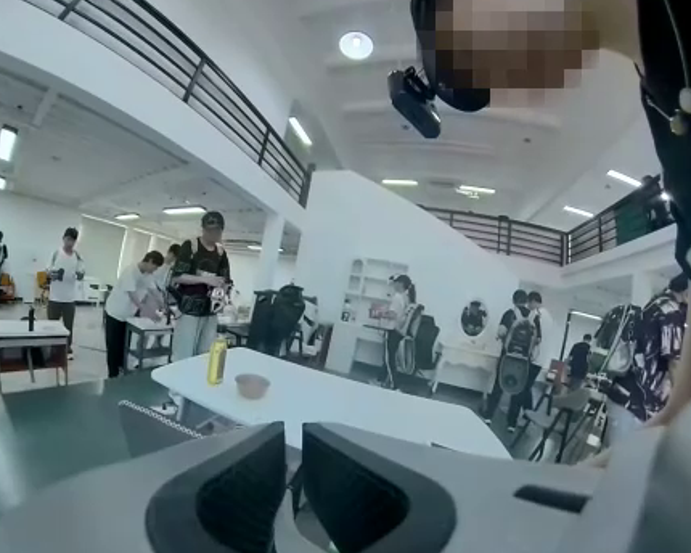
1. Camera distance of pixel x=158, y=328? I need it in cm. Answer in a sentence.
In this image, the depth of pixel x=158, y=328 is roughly 189.1 cm.
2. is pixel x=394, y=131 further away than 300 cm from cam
Yes.
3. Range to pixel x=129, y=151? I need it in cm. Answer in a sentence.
The camera sees pixel x=129, y=151 at a depth of 210.7 cm.
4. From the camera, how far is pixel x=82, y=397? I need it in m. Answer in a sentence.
The z-distance from the camera to pixel x=82, y=397 is 0.978 m.
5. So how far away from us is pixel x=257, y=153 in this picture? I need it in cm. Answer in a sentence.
Pixel x=257, y=153 sits 318.8 cm from the camera.
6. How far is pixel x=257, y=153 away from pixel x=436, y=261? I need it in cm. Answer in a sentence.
The real-world distance between pixel x=257, y=153 and pixel x=436, y=261 is approximately 315.6 cm.
